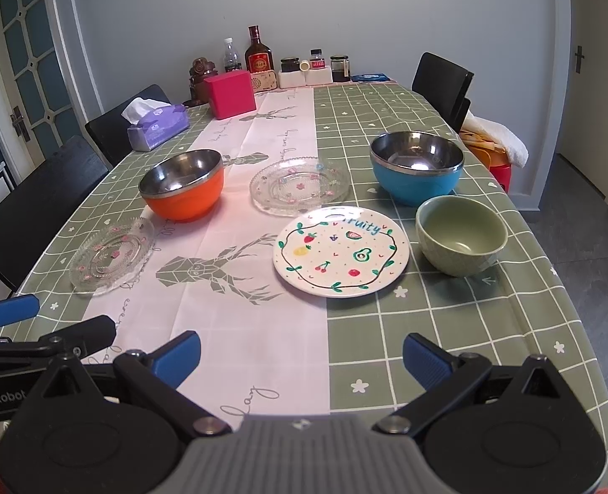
Prompt: Quick one: how much further out is the spot at pixel (61, 305) than the spot at pixel (470, 464) (m)? No need to be exact. Format: JSON
Response: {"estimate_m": 0.30}

Prompt: In terms of distance to the camera, which is greater: the spot at pixel (307, 101) or the spot at pixel (103, 284)? Format: JSON
Response: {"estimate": "spot at pixel (307, 101)"}

Prompt: Farther one, the spot at pixel (220, 243) or the spot at pixel (248, 196)? Format: JSON
Response: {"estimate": "spot at pixel (248, 196)"}

Prompt: what depth is the spot at pixel (240, 271) at
In m, please. No need to be exact. Format: JSON
Response: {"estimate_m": 0.35}

Prompt: how far apart the spot at pixel (61, 305) and the spot at pixel (470, 464)
In m, please. No need to be exact. Format: JSON
Response: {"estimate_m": 0.47}

